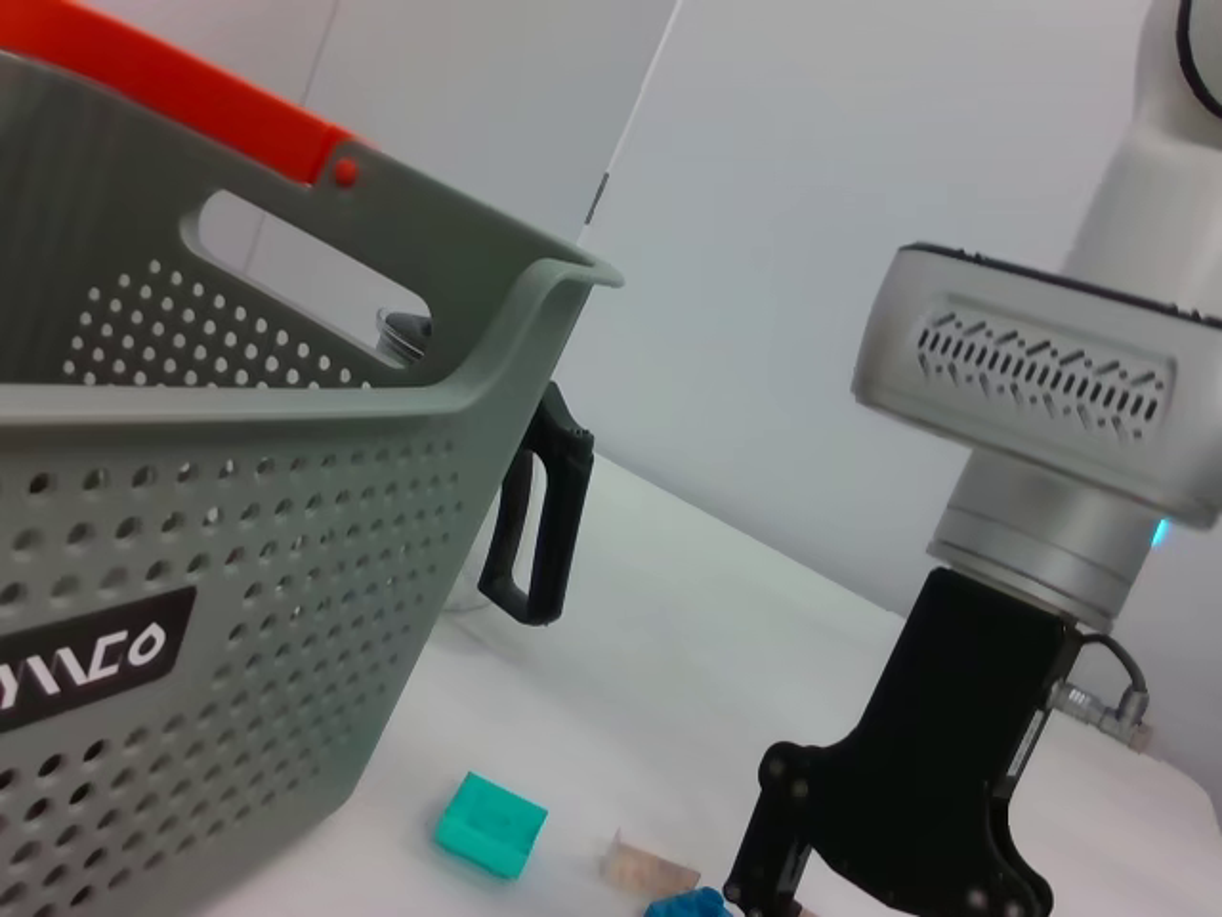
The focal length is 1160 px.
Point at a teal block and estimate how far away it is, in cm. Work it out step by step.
Location: (491, 824)
Opposite edges: (447, 805), (531, 848)
Size in pixels = sqrt((531 - 447)^2 + (848 - 805)^2) = 94 px
True size ≈ 3.1 cm
Distance = focal length * true size / size in pixels = 1160 * 3.1 / 94 = 38.3 cm
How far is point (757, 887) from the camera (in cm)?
35.5
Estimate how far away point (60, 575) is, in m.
0.199
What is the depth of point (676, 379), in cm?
92.5
